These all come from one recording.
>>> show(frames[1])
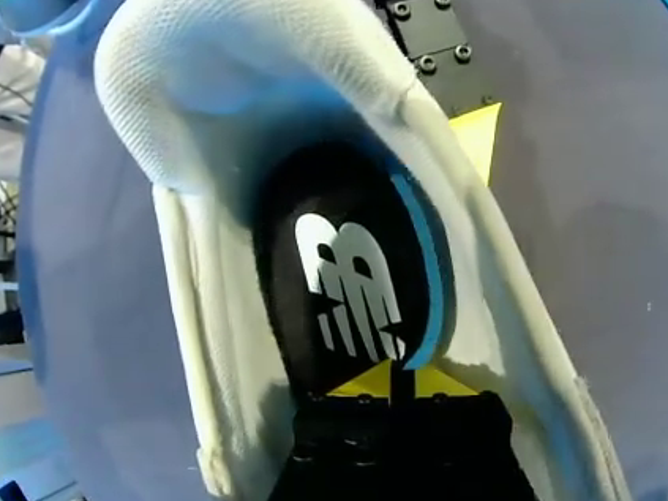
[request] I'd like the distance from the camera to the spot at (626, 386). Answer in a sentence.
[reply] The spot at (626, 386) sits about 4.2 in away.
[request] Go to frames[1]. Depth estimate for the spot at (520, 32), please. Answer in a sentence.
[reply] Its depth is about 5.1 in.
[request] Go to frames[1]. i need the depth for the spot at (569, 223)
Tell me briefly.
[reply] Around 4.8 in.
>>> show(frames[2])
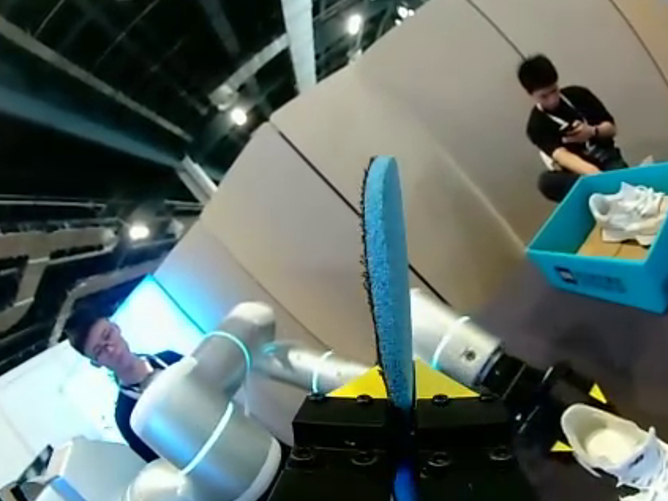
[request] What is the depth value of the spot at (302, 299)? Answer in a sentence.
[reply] Its depth is about 78.5 in.
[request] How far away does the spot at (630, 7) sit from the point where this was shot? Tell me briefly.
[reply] Roughly 39.4 in from the viewpoint.
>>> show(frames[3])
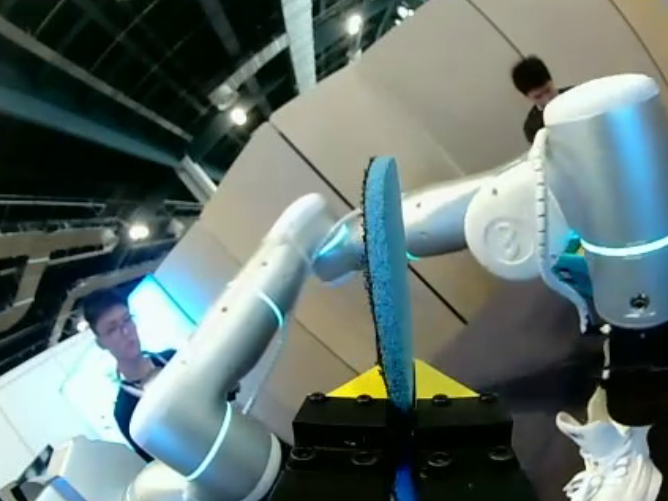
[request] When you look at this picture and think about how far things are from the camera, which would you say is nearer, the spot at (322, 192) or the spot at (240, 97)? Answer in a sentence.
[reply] The spot at (322, 192) is closest.
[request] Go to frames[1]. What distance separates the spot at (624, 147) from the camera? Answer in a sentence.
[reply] It's roughly 4.5 in from the lens.
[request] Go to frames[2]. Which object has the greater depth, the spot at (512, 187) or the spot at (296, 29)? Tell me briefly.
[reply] The spot at (296, 29), by depth.
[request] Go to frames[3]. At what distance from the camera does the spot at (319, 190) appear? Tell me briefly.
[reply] Estimated at 66.9 in.
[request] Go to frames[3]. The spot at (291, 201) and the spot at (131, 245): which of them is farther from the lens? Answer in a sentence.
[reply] The spot at (131, 245) is farther.
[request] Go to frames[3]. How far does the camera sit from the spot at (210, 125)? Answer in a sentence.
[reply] It's about 222.5 in away.
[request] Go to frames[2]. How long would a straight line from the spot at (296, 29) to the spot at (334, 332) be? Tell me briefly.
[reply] ~198.5 in
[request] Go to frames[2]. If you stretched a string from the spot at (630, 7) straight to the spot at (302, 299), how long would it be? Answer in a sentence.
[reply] That's roughly 112.8 in.
